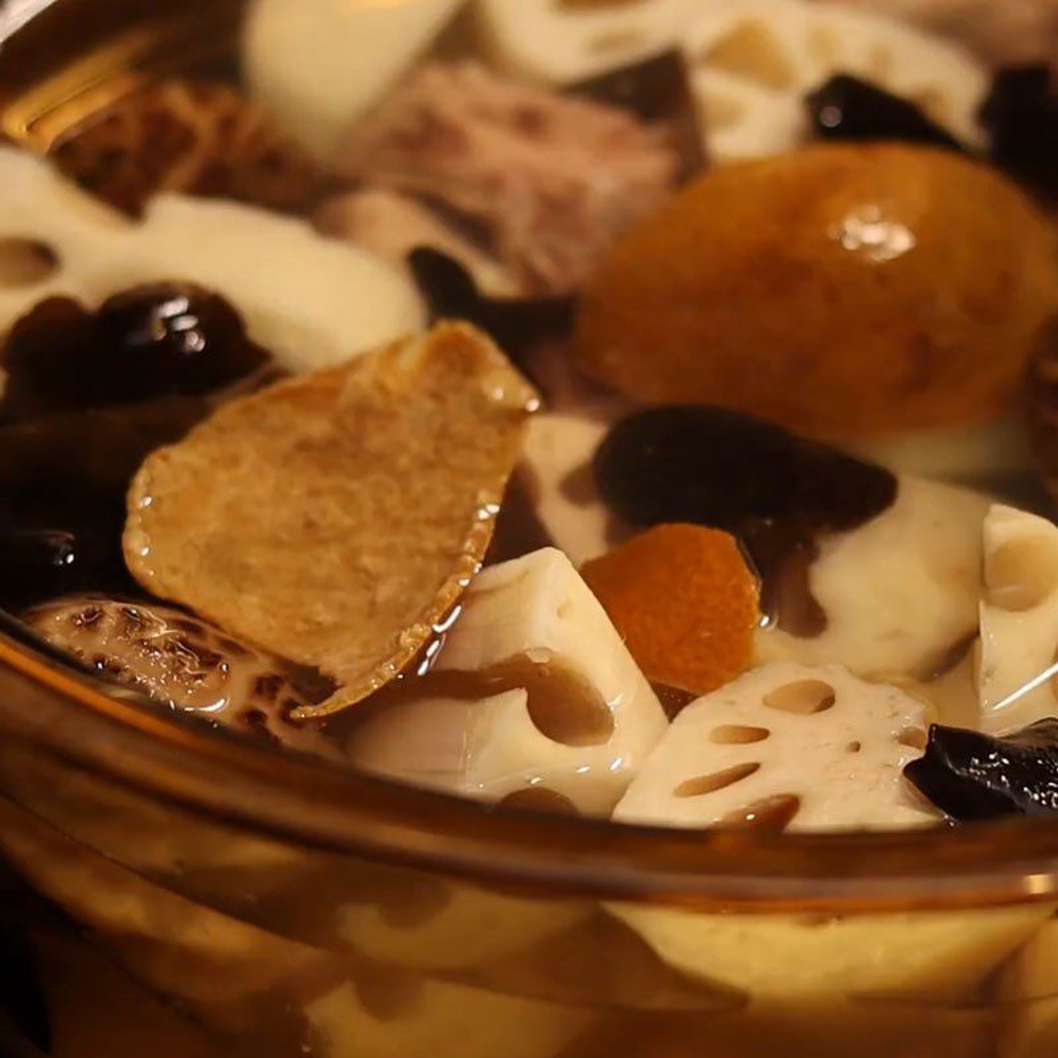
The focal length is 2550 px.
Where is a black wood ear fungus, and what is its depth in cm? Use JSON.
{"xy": [732, 474], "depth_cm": 27.9}
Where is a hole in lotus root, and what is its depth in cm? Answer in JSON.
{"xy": [751, 56], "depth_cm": 35.6}
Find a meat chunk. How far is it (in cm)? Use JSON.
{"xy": [516, 165], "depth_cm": 34.0}
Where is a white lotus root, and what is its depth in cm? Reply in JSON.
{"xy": [786, 757], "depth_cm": 23.7}
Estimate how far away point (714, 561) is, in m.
0.268
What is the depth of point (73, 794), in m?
0.213
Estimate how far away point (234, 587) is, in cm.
26.3
